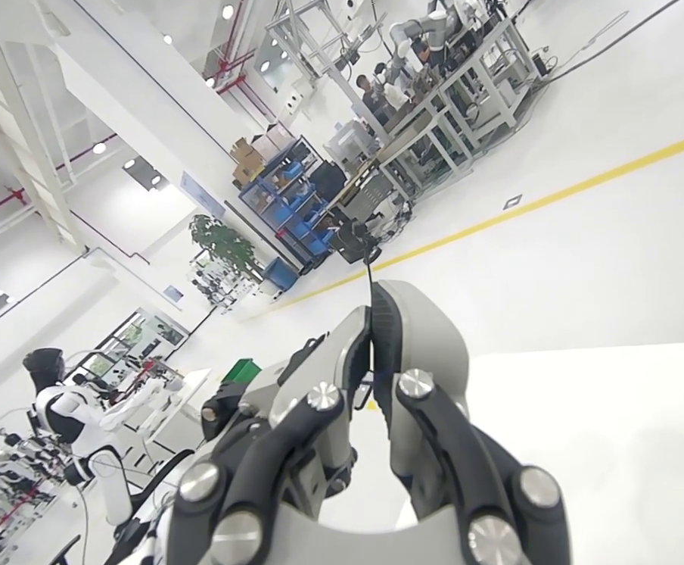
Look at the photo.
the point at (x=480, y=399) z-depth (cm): 47.2
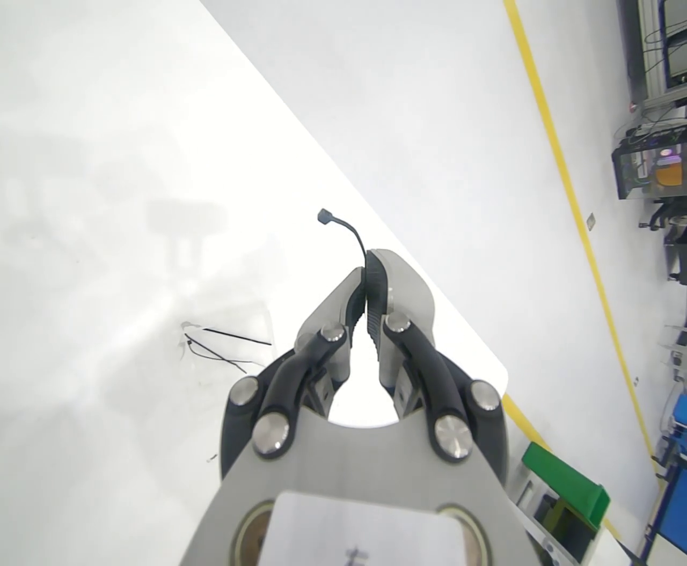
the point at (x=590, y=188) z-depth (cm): 191.1
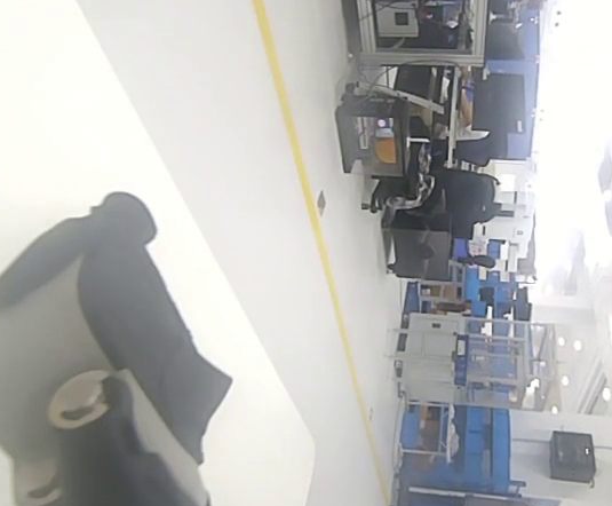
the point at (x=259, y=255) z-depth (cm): 227.8
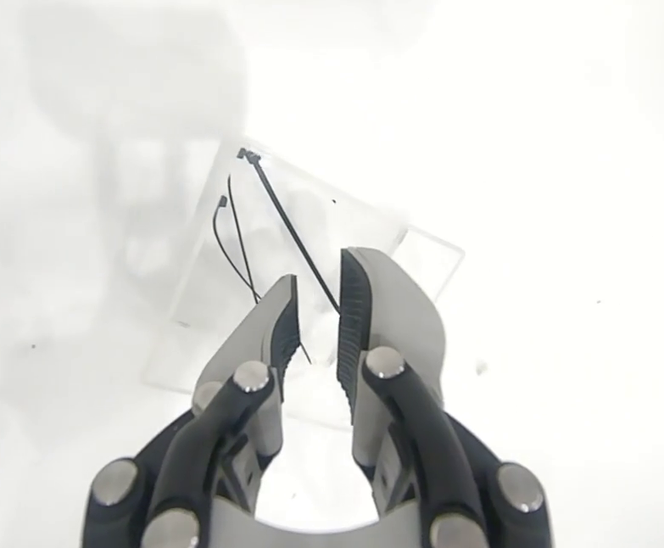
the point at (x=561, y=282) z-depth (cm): 21.9
